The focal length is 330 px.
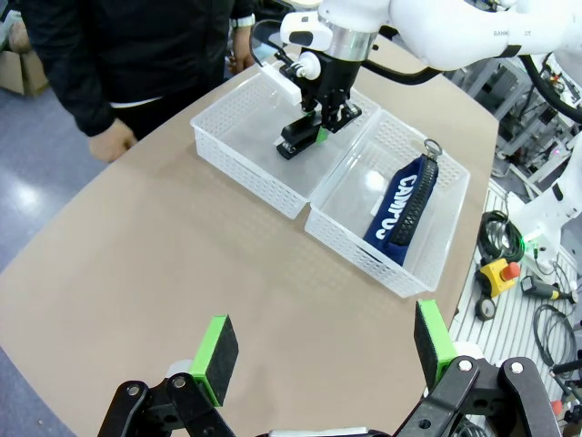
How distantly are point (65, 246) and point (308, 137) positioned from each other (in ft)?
1.387

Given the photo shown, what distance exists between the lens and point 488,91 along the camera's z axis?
2.327 m

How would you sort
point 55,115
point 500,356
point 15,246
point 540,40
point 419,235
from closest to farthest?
point 540,40 → point 419,235 → point 500,356 → point 15,246 → point 55,115

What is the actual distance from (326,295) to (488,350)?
48.6 cm

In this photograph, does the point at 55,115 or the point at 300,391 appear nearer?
the point at 300,391

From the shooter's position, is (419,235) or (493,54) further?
(419,235)

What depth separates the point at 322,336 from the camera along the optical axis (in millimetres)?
434

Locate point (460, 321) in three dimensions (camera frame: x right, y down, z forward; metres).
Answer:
(0.381, 0.221, 0.655)

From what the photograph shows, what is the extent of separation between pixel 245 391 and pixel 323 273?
0.662ft

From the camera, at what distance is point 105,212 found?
43.4cm

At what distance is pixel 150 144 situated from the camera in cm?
50.8

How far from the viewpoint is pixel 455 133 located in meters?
0.753

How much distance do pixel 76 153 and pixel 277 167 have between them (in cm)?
146.0

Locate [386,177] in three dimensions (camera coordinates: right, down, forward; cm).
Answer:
(18.0, -8.7, 60.3)

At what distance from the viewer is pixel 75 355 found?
333 mm

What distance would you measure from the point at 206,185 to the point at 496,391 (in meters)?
0.477

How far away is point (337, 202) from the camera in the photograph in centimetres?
54.6

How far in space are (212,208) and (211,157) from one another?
0.275 ft

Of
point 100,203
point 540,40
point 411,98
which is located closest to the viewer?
point 540,40

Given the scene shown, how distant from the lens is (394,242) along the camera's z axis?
0.449m

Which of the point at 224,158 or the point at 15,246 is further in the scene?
the point at 15,246

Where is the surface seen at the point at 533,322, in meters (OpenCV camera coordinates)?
(0.662, 0.271, 0.703)

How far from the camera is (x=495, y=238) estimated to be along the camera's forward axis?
77.8cm
